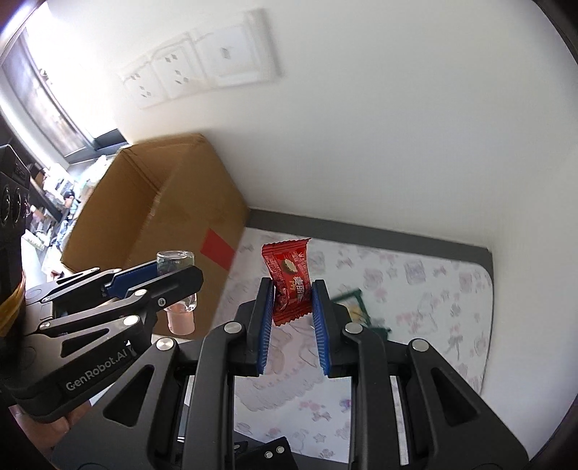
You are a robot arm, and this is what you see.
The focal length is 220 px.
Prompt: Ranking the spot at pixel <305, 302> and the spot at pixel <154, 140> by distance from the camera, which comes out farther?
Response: spot at pixel <154, 140>

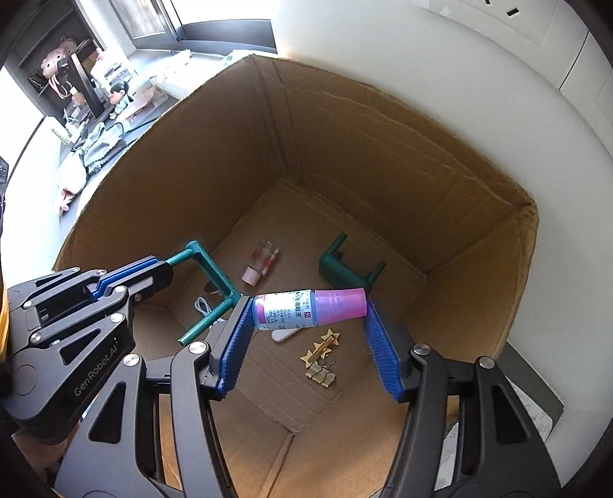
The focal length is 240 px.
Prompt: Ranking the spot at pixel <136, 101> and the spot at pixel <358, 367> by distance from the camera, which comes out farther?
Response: spot at pixel <136, 101>

